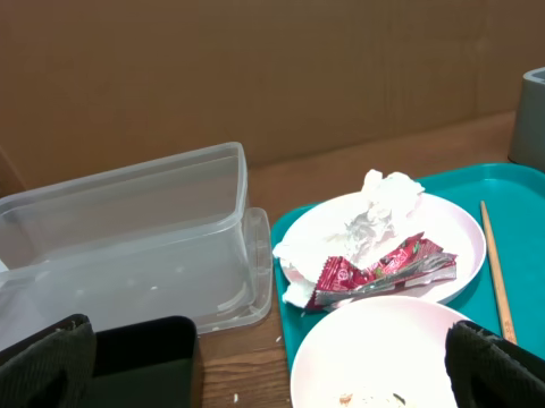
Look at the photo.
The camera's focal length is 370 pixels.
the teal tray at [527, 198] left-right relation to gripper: right
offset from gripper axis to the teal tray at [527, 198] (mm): 268 to the right and 91 down
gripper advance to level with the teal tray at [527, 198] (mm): 277
